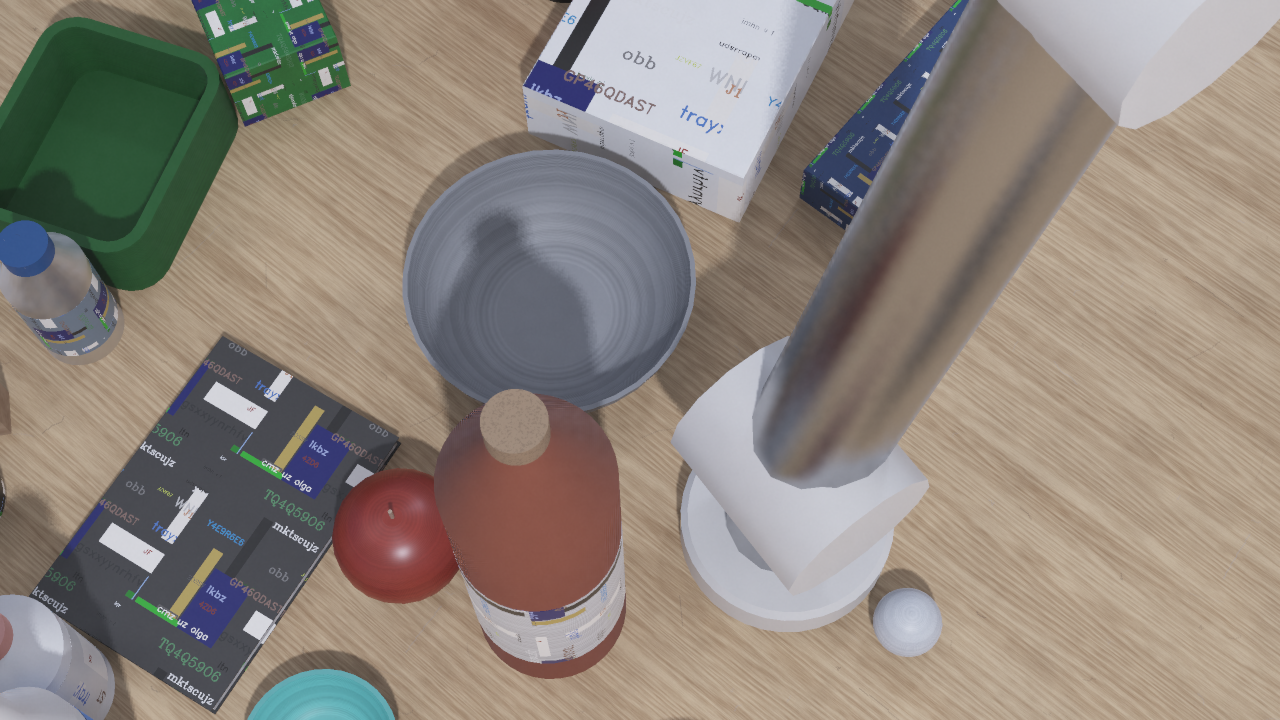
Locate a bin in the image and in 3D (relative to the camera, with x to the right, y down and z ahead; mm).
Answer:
(113, 145), at (-348, -142, 1181)

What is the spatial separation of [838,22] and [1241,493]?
0.401 m

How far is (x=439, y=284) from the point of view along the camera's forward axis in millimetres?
1117

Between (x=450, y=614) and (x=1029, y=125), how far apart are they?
1.724ft

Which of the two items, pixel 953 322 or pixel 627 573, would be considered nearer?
pixel 953 322

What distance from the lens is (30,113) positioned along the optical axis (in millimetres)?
1156

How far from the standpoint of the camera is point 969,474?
109.1 cm

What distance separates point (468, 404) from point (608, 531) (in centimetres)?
27.8

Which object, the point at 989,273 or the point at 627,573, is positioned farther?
the point at 627,573

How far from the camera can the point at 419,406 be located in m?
1.111

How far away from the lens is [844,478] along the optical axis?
902 millimetres

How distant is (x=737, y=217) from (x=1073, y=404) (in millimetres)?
242

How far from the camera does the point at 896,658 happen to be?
3.438 feet

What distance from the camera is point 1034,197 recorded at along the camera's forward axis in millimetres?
707

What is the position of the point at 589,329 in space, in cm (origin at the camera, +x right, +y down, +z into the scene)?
(-3.2, -1.9, 112.6)

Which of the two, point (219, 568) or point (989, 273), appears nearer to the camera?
point (989, 273)

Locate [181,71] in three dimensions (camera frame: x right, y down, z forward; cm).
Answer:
(-29.9, -18.8, 116.3)

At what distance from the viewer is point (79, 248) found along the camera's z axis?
1.062 m
